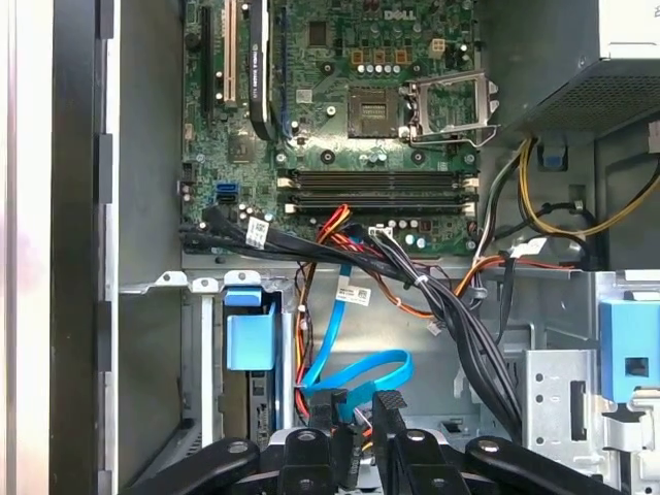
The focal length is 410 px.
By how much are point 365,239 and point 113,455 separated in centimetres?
19.2

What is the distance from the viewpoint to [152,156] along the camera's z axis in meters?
0.275

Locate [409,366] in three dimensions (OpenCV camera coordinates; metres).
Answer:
(0.043, 0.060, 0.213)

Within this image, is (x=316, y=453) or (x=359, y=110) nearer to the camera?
(x=316, y=453)

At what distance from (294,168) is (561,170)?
230 mm

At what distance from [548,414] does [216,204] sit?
0.880ft

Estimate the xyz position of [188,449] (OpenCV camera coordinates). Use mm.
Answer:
(-96, 136, 280)

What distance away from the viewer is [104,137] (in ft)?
0.604

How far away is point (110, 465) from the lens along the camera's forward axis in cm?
18.3

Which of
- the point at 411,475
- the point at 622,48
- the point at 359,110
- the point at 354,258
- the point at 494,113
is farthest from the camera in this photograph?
the point at 359,110

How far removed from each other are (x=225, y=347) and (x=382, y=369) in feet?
0.618

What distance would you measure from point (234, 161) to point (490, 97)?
209mm

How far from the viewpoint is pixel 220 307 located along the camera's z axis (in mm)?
202

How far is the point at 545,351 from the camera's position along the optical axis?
0.633 feet

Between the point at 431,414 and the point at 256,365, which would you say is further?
the point at 431,414

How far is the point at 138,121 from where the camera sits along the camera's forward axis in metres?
0.252

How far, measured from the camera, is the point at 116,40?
18.7cm

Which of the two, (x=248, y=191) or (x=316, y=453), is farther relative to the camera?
(x=248, y=191)

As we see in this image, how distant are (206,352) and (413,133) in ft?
0.784

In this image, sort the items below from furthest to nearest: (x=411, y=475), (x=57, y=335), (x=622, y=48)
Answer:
(x=622, y=48) → (x=57, y=335) → (x=411, y=475)

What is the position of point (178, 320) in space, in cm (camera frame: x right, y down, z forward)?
(-12.3, 5.7, 33.9)

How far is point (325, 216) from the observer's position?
33.3 centimetres

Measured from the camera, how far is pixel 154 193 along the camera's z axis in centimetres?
27.8
